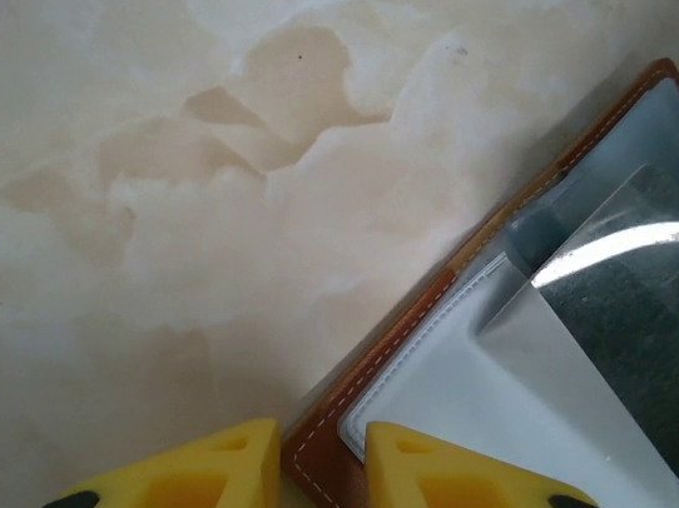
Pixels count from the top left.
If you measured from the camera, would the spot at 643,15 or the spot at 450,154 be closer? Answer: the spot at 450,154
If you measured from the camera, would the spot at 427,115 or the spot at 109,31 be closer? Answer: the spot at 109,31
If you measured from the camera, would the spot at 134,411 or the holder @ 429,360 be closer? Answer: the spot at 134,411
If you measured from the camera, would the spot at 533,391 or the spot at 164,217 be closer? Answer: the spot at 164,217
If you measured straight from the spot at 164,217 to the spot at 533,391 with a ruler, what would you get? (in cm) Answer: 8.9 cm
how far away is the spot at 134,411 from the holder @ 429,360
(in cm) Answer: 6.1 cm
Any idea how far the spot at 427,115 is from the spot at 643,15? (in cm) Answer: 9.8 cm
